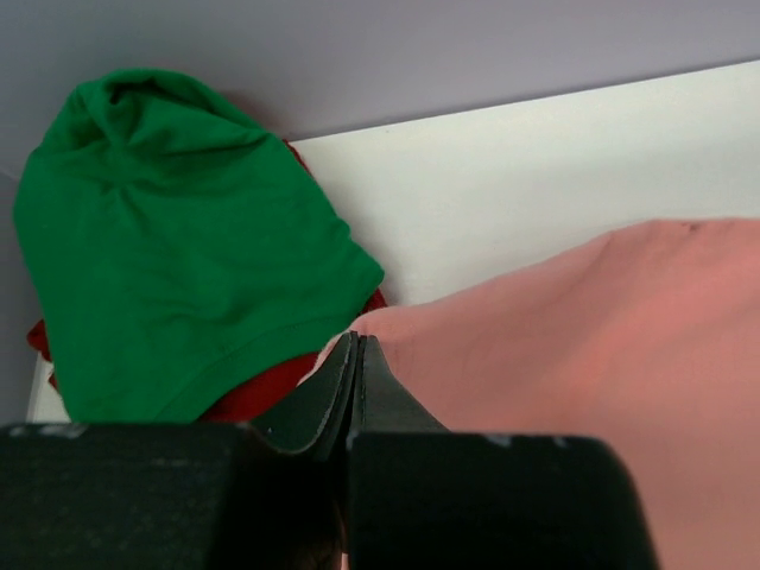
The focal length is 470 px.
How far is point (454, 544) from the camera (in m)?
0.028
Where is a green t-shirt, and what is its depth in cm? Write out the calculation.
Location: (194, 264)
Opposite edges: (80, 85), (246, 379)
Size in pixels = sqrt((246 - 80)^2 + (379 - 85)^2) = 338 px
Physical size ≈ 19.9 cm
Depth = focal length * physical size / size in pixels = 470 * 19.9 / 338 = 27.7 cm
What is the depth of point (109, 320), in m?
0.277
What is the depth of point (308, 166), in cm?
35.9
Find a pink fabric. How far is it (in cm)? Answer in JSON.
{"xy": [621, 341], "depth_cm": 26.2}
